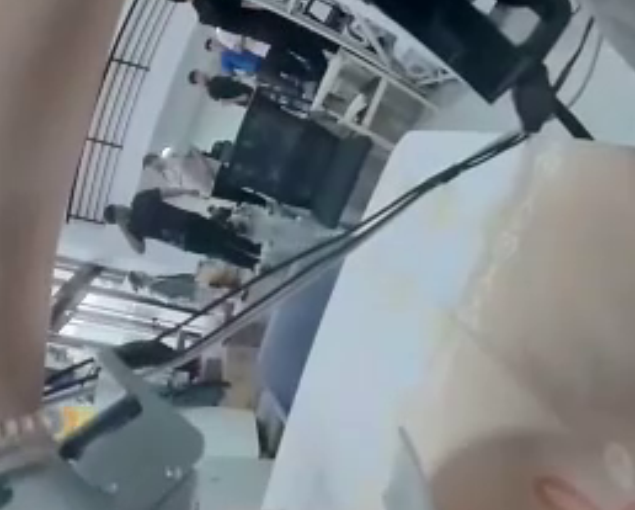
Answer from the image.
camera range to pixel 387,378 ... 34.5 cm
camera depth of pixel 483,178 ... 30.8 cm
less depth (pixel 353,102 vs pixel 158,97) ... pixel 353,102
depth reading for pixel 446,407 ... 24.5 cm
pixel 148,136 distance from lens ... 381.4 cm
